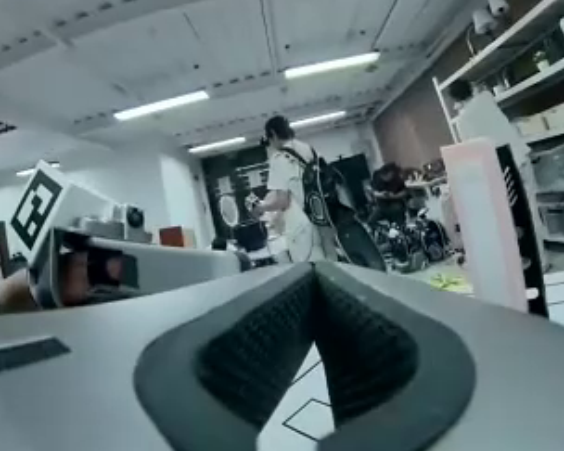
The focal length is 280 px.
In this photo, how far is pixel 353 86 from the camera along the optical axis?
479.8 centimetres

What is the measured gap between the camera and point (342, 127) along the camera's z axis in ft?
18.58

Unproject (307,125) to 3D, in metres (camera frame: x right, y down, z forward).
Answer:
(0.500, -2.028, 5.481)

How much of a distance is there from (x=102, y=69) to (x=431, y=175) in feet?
17.18

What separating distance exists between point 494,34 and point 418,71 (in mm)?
2243

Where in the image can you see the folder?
[479,208]

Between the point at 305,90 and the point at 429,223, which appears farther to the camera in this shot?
the point at 305,90

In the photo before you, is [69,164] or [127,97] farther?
[69,164]

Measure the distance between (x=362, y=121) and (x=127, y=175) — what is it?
16.261 ft

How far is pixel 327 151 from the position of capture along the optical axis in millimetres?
5699

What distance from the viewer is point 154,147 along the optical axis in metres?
5.01

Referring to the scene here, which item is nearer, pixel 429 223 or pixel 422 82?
pixel 429 223

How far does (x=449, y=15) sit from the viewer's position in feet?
8.54

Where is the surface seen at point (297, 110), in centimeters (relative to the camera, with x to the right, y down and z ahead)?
(27.9, -216.7, 502.7)

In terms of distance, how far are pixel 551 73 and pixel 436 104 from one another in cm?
288.7

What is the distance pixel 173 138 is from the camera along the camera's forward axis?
5339 millimetres

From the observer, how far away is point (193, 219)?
5888 millimetres

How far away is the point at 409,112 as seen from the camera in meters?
4.95
